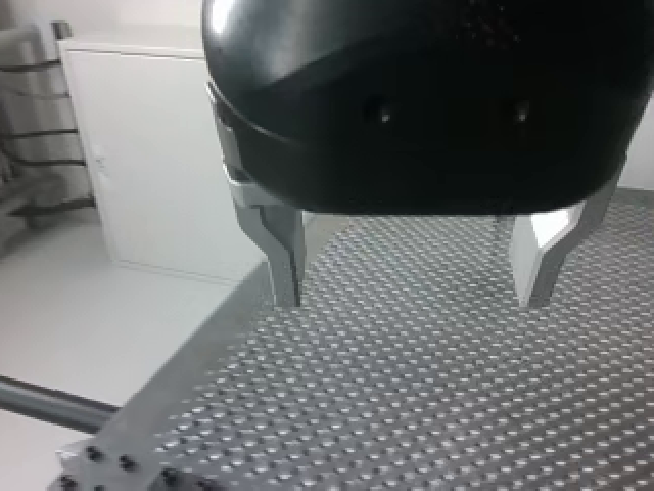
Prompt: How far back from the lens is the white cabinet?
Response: 177 cm

